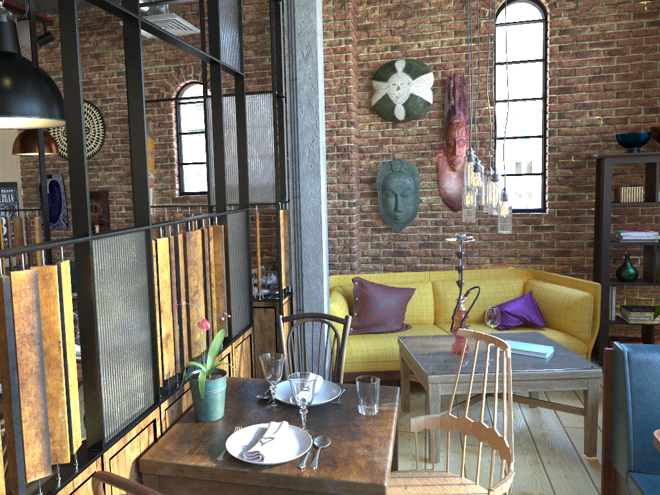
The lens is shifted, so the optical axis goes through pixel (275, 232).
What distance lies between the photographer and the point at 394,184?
4848 mm

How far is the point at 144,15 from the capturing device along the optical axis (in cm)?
469

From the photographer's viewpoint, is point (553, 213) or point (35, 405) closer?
point (35, 405)

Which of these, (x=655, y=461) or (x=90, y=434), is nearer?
(x=90, y=434)

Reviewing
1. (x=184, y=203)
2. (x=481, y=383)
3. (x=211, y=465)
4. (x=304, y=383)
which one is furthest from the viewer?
(x=184, y=203)

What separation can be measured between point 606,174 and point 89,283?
403 centimetres

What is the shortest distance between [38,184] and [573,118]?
16.4 feet

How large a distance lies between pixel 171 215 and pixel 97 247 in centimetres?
399

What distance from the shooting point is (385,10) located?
15.9 feet

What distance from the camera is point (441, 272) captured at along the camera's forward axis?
186 inches

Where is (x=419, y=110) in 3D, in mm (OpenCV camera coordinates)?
(1197, -1025, 4758)

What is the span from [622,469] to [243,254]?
6.13 feet

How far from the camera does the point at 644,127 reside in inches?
174

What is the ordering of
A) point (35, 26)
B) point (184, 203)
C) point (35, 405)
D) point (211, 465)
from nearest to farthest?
point (35, 405) → point (211, 465) → point (35, 26) → point (184, 203)

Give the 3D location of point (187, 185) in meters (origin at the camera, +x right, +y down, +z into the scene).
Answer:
(-0.87, -0.47, 5.59)

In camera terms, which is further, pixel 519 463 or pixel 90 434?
pixel 519 463

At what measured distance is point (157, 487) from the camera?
68.4 inches

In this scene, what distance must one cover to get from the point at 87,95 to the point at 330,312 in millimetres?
3407

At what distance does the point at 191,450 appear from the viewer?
178cm

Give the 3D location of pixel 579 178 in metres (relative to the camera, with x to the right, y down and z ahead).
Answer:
(2.44, -0.43, 4.57)

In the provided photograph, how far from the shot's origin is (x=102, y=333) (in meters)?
1.61

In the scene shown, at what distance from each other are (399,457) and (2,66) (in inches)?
110

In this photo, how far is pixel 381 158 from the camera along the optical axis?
496 cm
